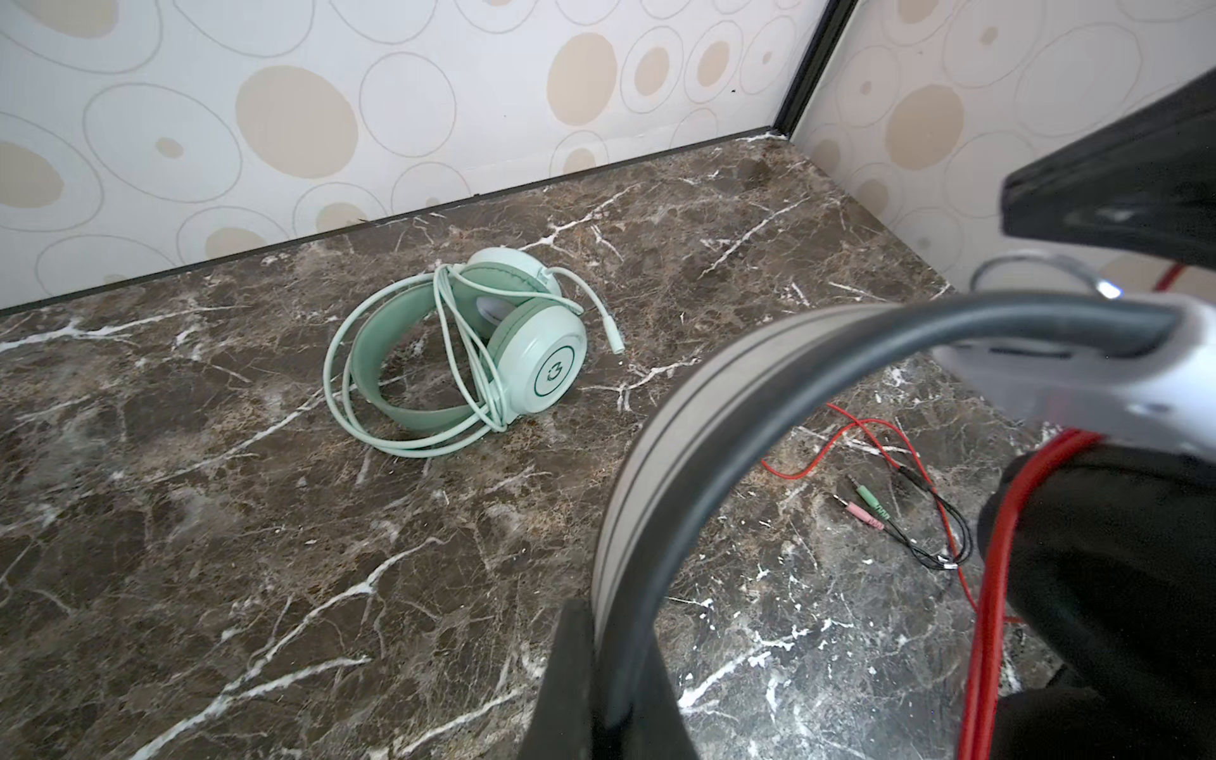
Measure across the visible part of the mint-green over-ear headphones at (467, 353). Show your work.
Physical size: about 14.6 cm
Edge pixels: (434, 272), (499, 431)
Apparent size = sqrt((499 - 434)^2 + (431 - 272)^2) = 172 px
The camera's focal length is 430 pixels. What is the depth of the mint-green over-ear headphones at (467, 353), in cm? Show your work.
Depth = focal length * physical size / apparent size = 430 * 14.6 / 172 = 36.5 cm
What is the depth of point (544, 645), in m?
0.323
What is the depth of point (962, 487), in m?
0.443
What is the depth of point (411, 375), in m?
0.421
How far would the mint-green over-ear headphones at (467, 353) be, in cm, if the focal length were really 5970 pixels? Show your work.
Depth = focal length * physical size / apparent size = 5970 * 14.6 / 172 = 506.8 cm
